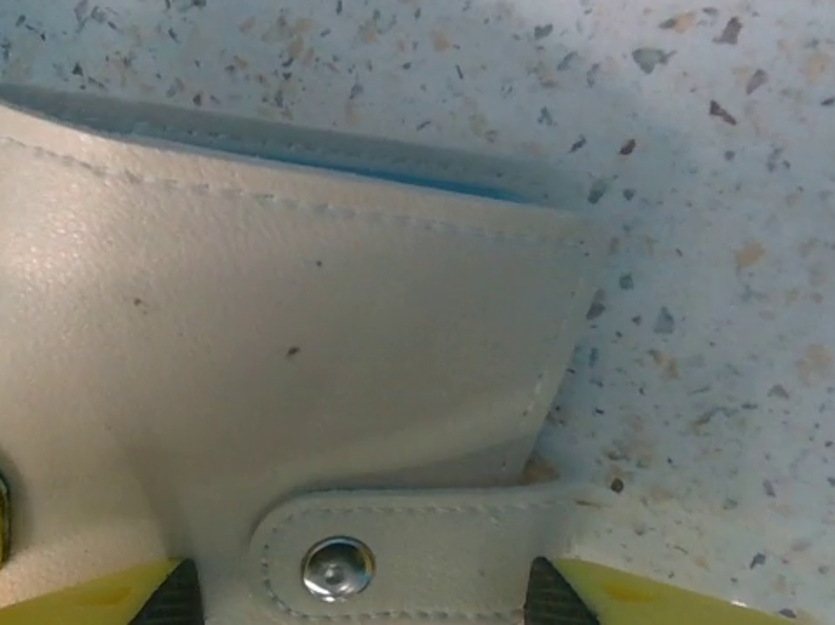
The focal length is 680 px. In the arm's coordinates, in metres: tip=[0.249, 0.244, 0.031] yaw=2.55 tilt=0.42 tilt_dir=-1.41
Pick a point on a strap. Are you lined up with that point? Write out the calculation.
Strap: pixel (401, 556)
Spot straight below the gripper: (361, 592)
Error right in the image ≈ 0.006 m
Error up in the image ≈ 0.005 m
Image right, in the arm's axes = (cos(yaw), sin(yaw)) = (cos(2.55), sin(2.55)) = (-0.830, 0.558)
Image up, in the arm's axes = (-sin(yaw), cos(yaw)) = (-0.558, -0.830)
Move = error right * image right + error up * image up = 0.006 * (-0.830, 0.558) + 0.005 * (-0.558, -0.830) = (-0.008, -0.001) m
Goal = tip + move = (0.249, 0.244) + (-0.008, -0.001) = (0.241, 0.243) m
Distance to move = sqrt((-0.008)^2 + (-0.001)^2) = 0.008 m
Lined up (within 0.02 m)? 0.008 < 0.02, so yes
